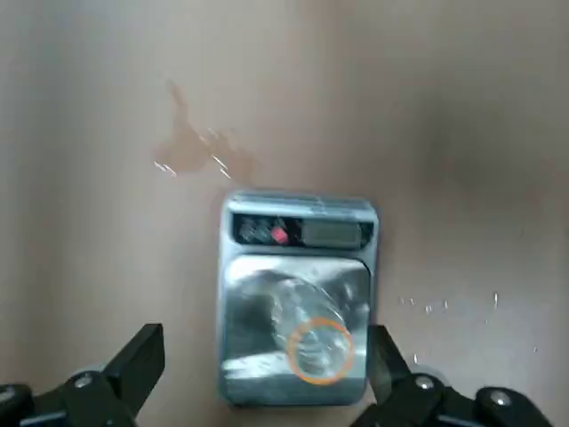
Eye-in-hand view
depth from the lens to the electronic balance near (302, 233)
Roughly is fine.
About 34 centimetres
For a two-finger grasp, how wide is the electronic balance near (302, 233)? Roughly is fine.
About 16 centimetres
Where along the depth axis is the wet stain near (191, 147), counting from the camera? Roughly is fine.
About 35 centimetres
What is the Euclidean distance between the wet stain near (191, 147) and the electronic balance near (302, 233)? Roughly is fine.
About 14 centimetres
